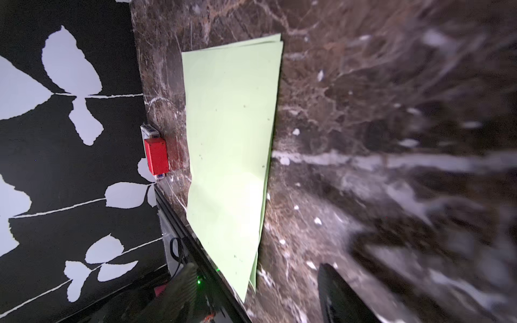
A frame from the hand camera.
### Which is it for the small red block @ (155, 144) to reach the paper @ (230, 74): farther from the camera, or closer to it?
closer

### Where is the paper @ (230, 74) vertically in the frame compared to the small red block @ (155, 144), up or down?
up

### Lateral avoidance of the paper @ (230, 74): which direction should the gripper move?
right

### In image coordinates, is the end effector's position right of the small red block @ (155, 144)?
yes

